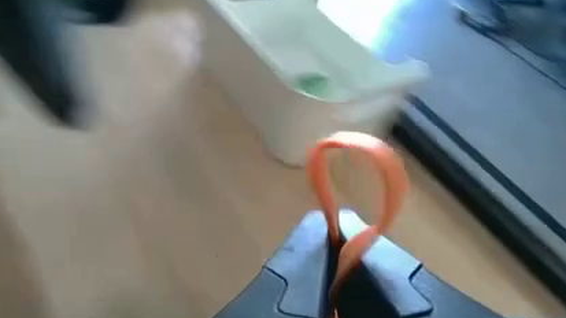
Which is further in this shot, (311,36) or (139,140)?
(311,36)

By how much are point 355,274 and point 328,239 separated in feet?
0.034

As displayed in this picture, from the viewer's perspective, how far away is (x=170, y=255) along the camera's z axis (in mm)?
295

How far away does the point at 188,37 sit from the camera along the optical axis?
476 mm

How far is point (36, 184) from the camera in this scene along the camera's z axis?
0.309 metres

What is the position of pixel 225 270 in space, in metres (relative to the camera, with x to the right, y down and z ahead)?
(-0.038, 0.074, 0.297)

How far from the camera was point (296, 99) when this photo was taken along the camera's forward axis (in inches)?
12.53

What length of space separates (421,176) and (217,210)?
7.55 inches

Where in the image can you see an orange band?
(355, 187)

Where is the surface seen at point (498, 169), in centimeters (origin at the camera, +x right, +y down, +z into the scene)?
(89.9, 4.3, 183.2)

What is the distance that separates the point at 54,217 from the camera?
295mm

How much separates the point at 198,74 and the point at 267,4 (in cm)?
10.9

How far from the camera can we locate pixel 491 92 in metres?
2.253

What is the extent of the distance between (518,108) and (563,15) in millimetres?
1120

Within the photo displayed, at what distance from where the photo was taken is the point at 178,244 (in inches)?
11.89

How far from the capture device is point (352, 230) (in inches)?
3.58

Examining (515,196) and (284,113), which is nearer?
(284,113)
